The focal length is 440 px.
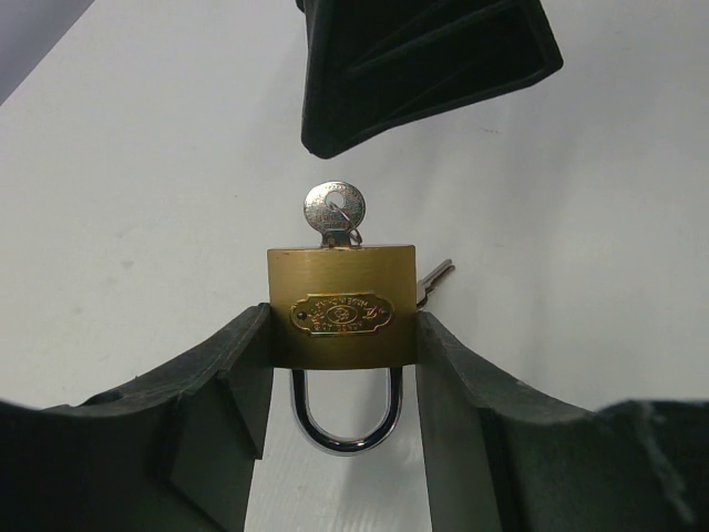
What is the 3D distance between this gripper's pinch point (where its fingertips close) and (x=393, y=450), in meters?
0.115

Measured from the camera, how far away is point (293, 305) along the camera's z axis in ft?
0.452

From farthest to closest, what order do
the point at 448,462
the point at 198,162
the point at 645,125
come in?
the point at 198,162 > the point at 645,125 > the point at 448,462

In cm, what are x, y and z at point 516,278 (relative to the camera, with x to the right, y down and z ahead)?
(9.4, 0.5, 25.9)

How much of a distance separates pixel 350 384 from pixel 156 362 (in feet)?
0.425

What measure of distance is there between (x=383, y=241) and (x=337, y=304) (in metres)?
0.157

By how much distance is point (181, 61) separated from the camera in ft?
1.378

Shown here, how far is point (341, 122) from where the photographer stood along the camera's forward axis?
0.446ft

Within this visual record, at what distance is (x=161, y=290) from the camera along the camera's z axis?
303 millimetres

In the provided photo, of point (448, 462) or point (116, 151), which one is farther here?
point (116, 151)

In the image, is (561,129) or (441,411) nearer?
(441,411)

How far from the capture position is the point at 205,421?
0.081 meters

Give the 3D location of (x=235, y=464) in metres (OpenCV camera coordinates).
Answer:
(-0.029, 0.045, 0.099)

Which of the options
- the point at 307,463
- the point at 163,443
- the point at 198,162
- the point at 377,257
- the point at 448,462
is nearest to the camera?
the point at 163,443

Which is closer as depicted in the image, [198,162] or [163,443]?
[163,443]

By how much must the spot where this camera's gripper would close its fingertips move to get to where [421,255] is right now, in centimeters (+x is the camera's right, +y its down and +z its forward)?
(4.4, -2.6, 12.8)

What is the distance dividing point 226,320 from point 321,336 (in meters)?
0.164

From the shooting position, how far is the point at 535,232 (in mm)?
270

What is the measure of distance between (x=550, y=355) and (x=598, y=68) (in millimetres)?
226

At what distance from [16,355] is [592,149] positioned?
42.3 centimetres

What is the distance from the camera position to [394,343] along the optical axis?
13.8cm

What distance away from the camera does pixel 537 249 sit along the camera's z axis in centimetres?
26.5

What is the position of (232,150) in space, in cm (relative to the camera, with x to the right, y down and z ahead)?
(-10.3, -9.8, 35.2)

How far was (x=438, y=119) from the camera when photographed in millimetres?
326

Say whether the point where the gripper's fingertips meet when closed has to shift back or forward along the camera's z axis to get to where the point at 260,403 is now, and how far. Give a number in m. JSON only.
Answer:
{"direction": "back", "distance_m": 0.027}

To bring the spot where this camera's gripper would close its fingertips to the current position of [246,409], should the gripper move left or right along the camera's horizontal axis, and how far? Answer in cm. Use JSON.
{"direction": "left", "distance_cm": 2.3}

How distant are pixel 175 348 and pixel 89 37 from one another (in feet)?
1.322
